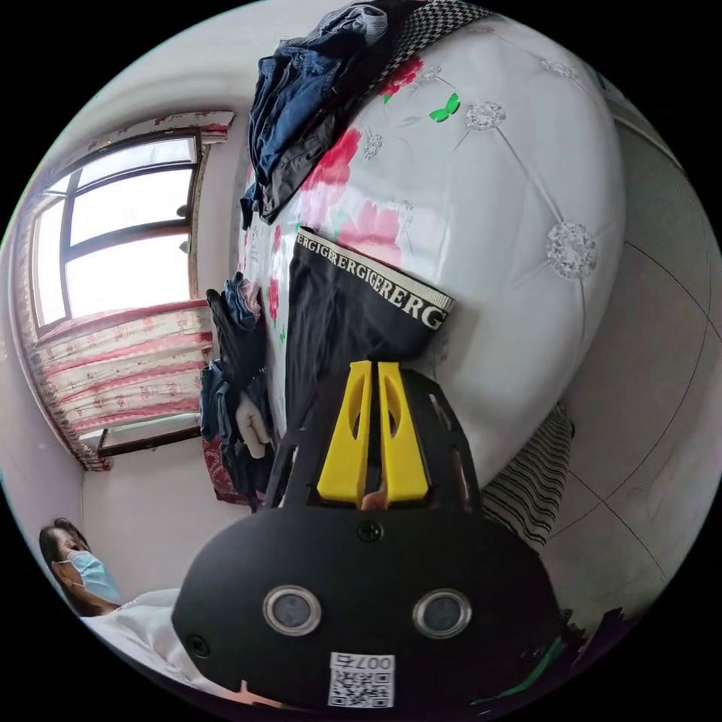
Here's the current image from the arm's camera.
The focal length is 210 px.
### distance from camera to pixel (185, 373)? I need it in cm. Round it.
185 cm

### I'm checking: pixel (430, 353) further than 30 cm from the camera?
no

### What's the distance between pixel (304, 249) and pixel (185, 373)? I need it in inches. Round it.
95 in

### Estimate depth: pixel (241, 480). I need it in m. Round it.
1.12 m

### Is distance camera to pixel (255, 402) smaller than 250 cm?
yes

